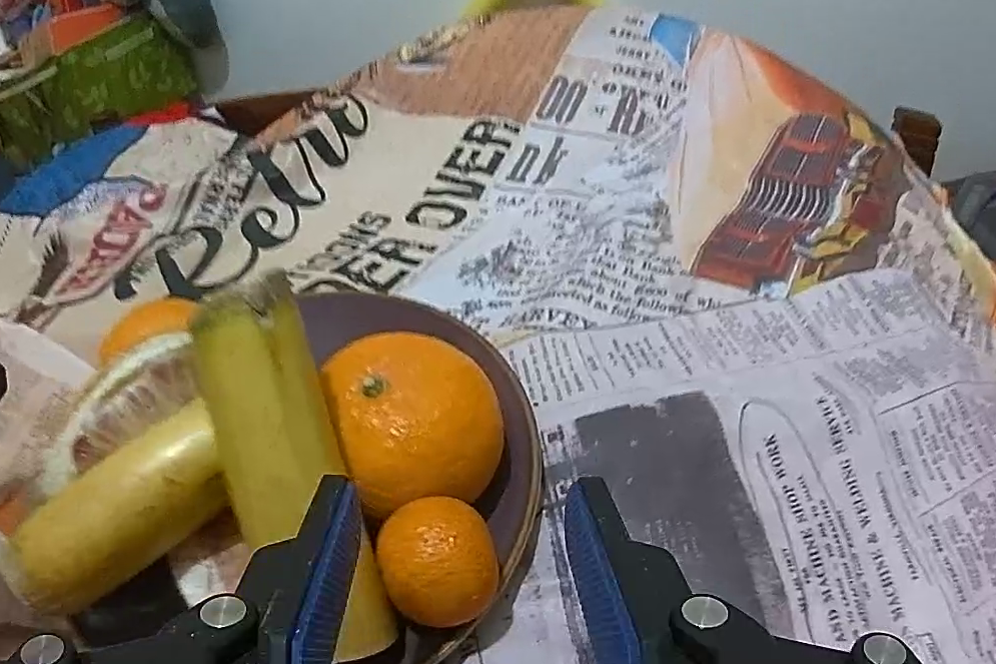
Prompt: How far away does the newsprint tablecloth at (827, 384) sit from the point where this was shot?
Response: Approx. 22.8 cm.

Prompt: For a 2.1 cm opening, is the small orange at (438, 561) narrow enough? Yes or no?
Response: No.

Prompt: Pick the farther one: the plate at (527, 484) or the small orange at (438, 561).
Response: The plate.

